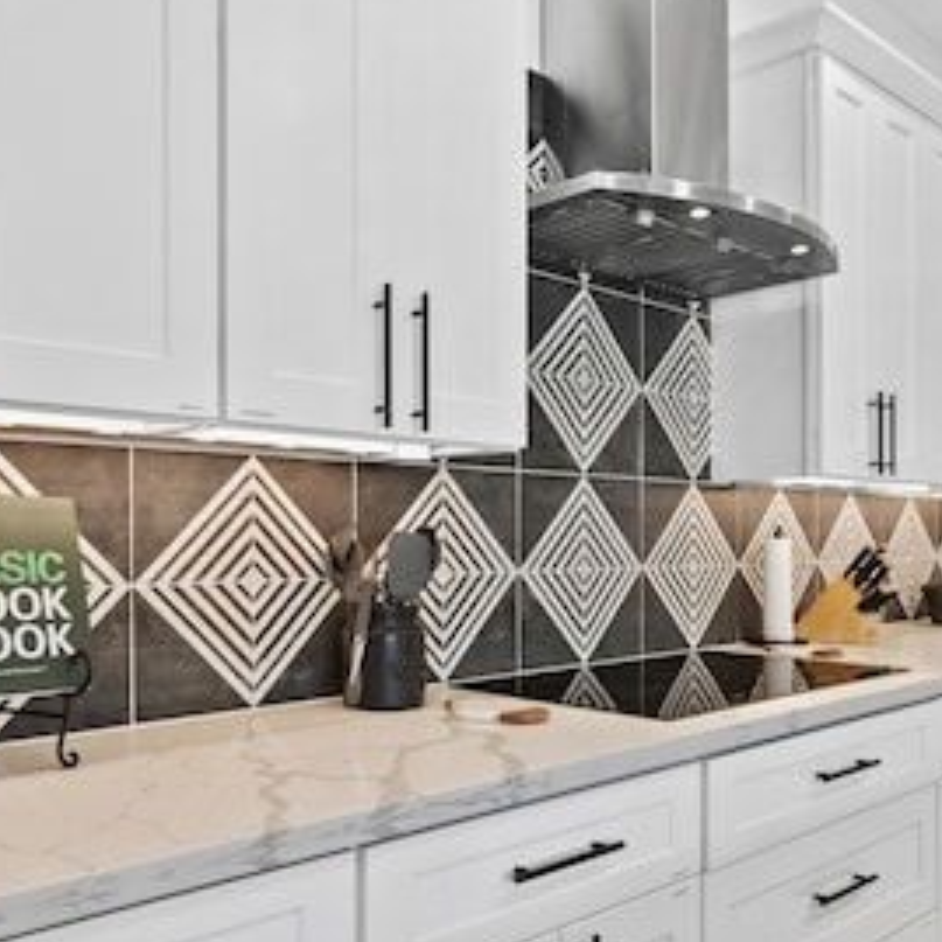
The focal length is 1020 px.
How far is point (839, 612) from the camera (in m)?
2.828
